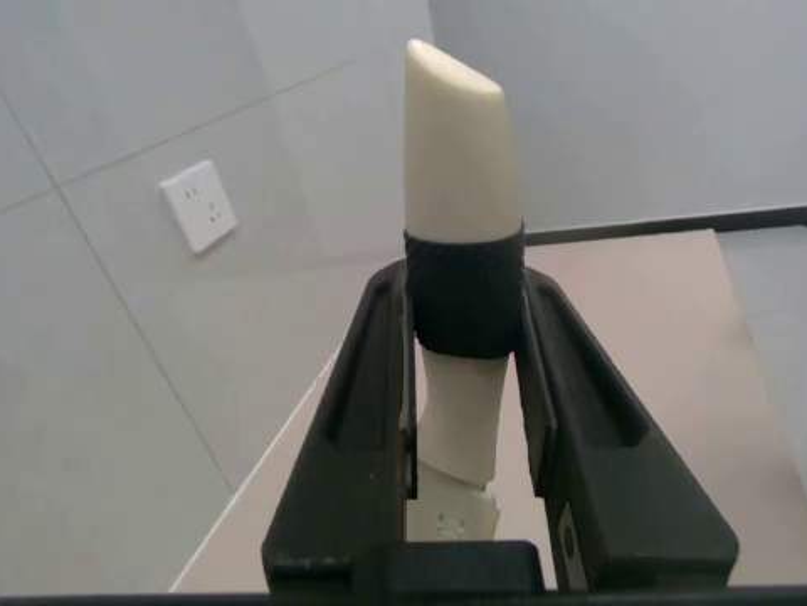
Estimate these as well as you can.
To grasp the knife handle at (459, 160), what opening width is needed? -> 2.2cm
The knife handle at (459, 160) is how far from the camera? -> 9.5cm
